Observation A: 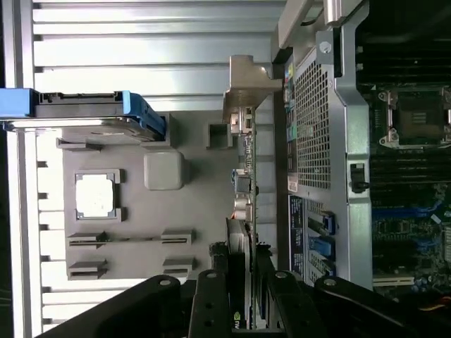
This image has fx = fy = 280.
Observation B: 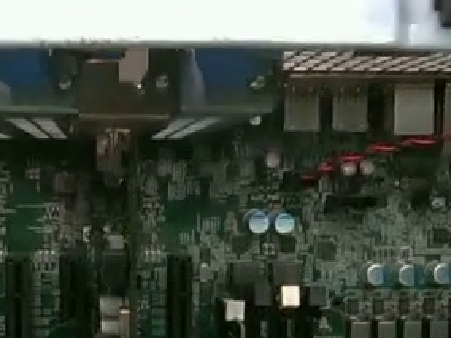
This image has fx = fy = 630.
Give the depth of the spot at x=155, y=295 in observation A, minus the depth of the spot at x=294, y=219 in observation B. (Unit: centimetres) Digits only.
-15.9

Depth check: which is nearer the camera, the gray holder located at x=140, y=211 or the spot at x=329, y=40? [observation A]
spot at x=329, y=40

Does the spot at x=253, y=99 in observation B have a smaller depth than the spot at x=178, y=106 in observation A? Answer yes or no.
yes

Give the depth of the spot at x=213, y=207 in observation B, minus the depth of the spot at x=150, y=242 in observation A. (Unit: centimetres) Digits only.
-8.4

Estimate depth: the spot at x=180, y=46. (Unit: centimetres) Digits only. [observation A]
35.3

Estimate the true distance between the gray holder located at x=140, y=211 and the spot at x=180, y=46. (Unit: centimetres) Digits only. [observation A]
21.6

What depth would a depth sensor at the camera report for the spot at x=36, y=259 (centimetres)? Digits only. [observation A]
35.1

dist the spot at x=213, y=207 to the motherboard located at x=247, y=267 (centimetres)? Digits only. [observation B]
2.6

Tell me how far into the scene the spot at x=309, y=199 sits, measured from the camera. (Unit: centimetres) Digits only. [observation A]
26.3

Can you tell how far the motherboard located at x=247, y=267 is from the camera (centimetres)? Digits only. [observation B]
24.4

